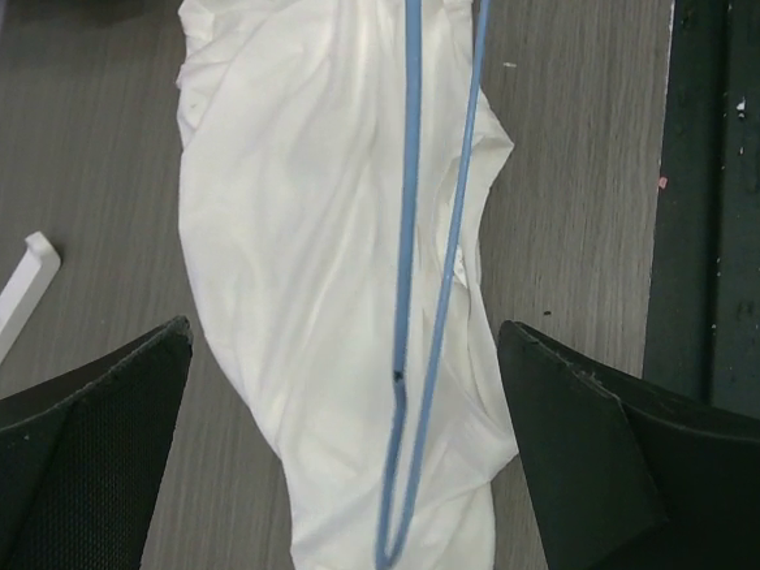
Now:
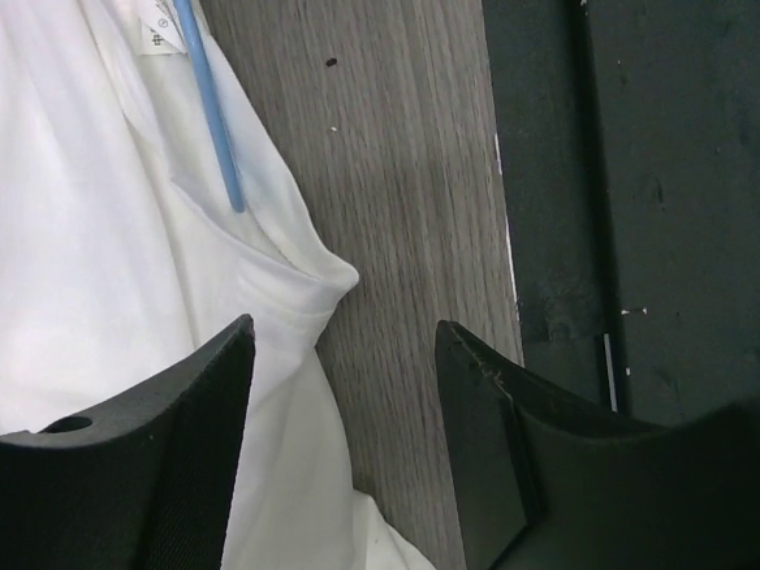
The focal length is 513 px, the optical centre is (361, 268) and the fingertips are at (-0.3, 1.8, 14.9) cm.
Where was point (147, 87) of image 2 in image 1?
[441, 300]
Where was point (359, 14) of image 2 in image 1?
[571, 291]
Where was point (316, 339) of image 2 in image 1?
[496, 473]
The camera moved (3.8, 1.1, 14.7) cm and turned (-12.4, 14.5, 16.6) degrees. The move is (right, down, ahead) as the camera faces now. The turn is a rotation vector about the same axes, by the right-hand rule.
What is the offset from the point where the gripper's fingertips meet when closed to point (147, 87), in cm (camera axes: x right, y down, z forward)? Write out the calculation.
In image 1: (441, 300)
Lens distortion: small
Corrected for the turn = (441, 300) rotated by (12.4, -14.5, -16.6) degrees = (301, 184)
Shift in x = 301 - 147 = 154 px
Pixels from centre = 301 - 361 = -60 px
Depth = (focal length · move right - pixels from centre · move ahead) / shift = (513 · 3.8 - (-60) · 14.7) / 154 = (1949.4 - (-882)) / 154 = 2831.4 / 154 = 18.4 cm
Right of the camera = (x - centre x) · depth / focal length = (147 - 361) · 18.4 / 513 = -7.7 cm
Down from the camera = (y - centre y) · depth / focal length = (87 - 268) · 18.4 / 513 = -6.5 cm
Offset = (right, down, depth) - fingertips = (-7.7, -6.5, 18.4) - (-0.3, 1.8, 14.9) = (-7.4, -8.3, 3.5) cm
If I closed now, would that point be between the fingertips? no
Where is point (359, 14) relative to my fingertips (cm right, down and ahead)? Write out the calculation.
In image 1: (571, 291)
Lens distortion: small
Corrected for the turn = (571, 291) rotated by (12.4, -14.5, -16.6) degrees = (418, 142)
Shift in y = 142 - 14 = 128 px
Pixels from centre = 142 - 268 = -126 px
Depth = (focal length · move down - pixels from centre · move ahead) / shift = (513 · 1.1 - (-126) · 14.7) / 128 = (564.3 - (-1852.2)) / 128 = 2416.5 / 128 = 18.9 cm
Right of the camera = (x - centre x) · depth / focal length = (359 - 361) · 18.9 / 513 = -0.1 cm
Down from the camera = (y - centre y) · depth / focal length = (14 - 268) · 18.9 / 513 = -9.4 cm
Offset = (right, down, depth) - fingertips = (-0.1, -9.4, 18.9) - (-0.3, 1.8, 14.9) = (0.2, -11.2, 4.0) cm
If I closed now, would that point be between the fingertips? no
